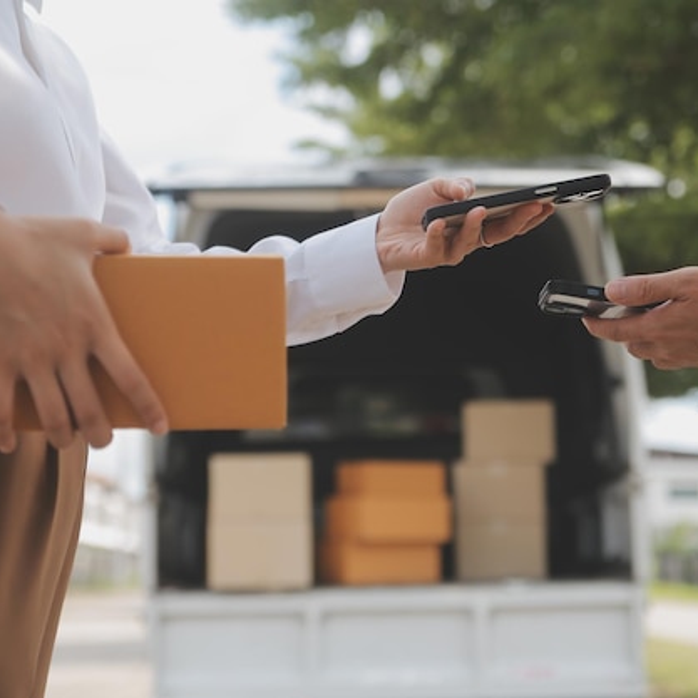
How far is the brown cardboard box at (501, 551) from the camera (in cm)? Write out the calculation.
Edges: (456, 553), (546, 549)
Physical size ≈ 38.2 cm
Apparent size = √((546 - 456)² + (553 - 549)²) = 90 px
Focal length ≈ 1350 px
Depth = focal length × physical size / apparent size = 1350 × 38.2 / 90 = 573.0 cm
